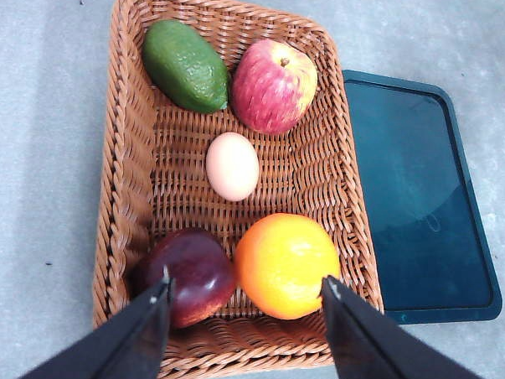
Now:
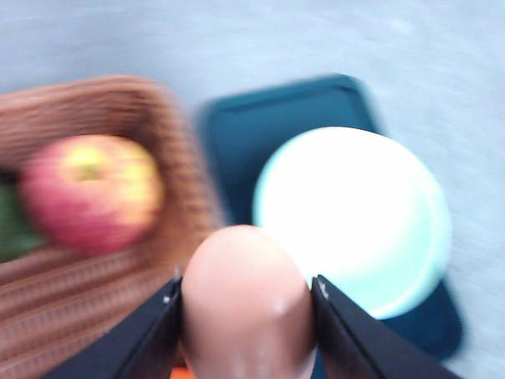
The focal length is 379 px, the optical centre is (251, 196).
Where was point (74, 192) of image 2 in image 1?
[282, 71]
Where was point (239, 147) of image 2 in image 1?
[357, 109]
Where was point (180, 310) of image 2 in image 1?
on the gripper
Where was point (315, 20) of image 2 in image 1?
[424, 47]
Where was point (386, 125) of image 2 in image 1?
[463, 135]
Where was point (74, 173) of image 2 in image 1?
[282, 61]
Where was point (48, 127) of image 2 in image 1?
[251, 39]
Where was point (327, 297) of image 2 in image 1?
on the gripper
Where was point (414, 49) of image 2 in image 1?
[491, 92]
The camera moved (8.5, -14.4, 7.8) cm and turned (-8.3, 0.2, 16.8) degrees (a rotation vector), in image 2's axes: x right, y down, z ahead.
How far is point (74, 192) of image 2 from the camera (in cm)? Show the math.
Same point in image 1: (282, 71)
Lens distortion: small
Without the rotation = (282, 71) rotated by (8.3, -0.2, -16.8) degrees = (234, 4)
Shift in y = 4 − 192 = -188 px
Pixels from centre = 4 − 196 = -192 px
Depth = (focal length × move down − pixels from centre × move ahead) / shift = (379 × (-14.4) − (-192) × 7.8) / (-188) = (-5457.6 − (-1497.6)) / (-188) = -3960 / (-188) = 21.1 cm
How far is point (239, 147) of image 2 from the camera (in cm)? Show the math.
Same point in image 1: (357, 109)
Lens distortion: small
Without the rotation = (357, 109) rotated by (8.3, -0.2, -16.8) degrees = (322, 21)
Shift in y = 21 − 147 = -126 px
Pixels from centre = 21 − 196 = -175 px
Depth = (focal length × move down − pixels from centre × move ahead) / shift = (379 × (-14.4) − (-175) × 7.8) / (-126) = (-5457.6 − (-1365)) / (-126) = -4092.6 / (-126) = 32.5 cm
